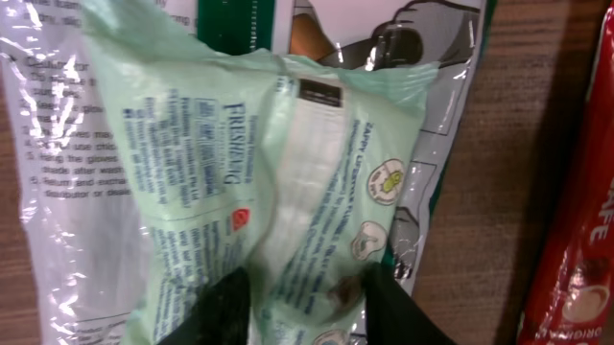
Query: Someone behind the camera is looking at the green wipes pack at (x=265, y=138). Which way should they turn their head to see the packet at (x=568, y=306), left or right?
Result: Right
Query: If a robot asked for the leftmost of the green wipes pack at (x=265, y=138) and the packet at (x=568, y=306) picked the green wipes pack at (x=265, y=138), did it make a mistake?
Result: No
